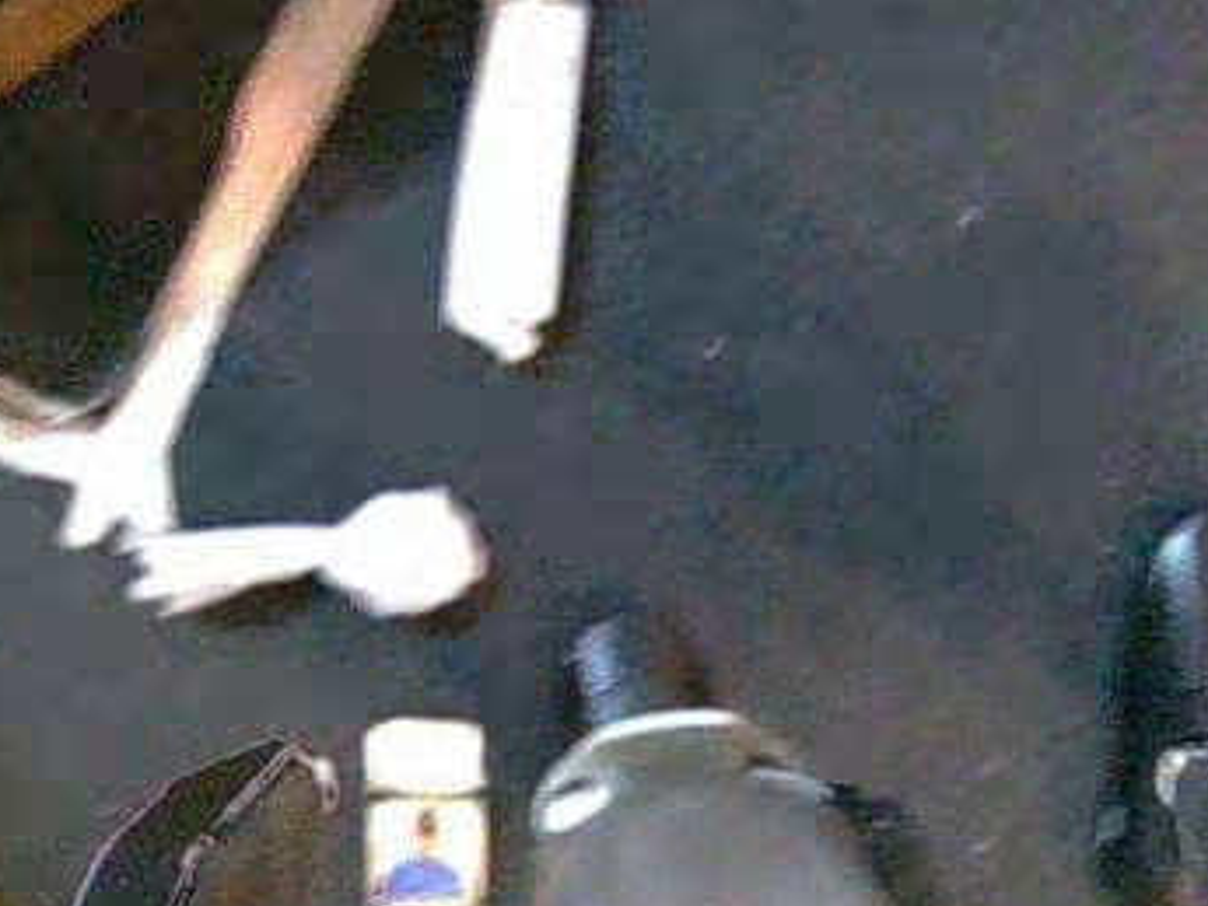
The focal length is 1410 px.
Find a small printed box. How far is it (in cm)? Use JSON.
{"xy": [418, 760], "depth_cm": 61.3}
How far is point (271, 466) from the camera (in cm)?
61.0
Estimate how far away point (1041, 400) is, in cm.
64.3
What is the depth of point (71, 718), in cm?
61.2
